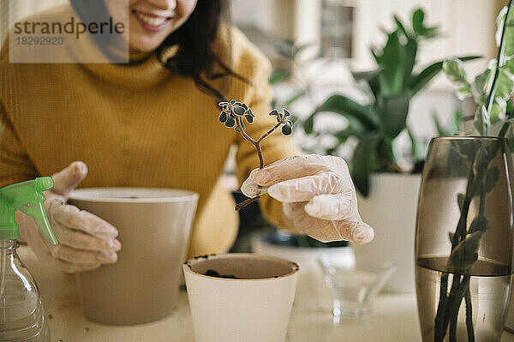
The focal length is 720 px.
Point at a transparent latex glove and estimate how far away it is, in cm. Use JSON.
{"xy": [313, 195], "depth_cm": 82.2}
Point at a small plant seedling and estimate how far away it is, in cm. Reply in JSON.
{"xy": [238, 124], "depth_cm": 82.8}
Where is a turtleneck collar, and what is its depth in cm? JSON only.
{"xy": [135, 70], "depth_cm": 121.1}
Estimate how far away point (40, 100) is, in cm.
97.9
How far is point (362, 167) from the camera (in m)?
1.294
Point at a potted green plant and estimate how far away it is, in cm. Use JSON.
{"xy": [381, 142], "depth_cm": 138.7}
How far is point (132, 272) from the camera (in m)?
0.999
